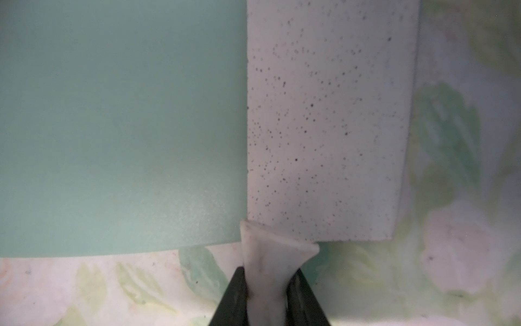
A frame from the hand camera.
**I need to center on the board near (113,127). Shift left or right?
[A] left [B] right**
[A]

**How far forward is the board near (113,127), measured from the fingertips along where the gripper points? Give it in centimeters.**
2.4 centimeters

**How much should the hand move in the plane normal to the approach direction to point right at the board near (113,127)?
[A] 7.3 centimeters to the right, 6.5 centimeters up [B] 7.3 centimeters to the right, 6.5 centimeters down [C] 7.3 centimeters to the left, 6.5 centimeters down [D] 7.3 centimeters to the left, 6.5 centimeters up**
[D]

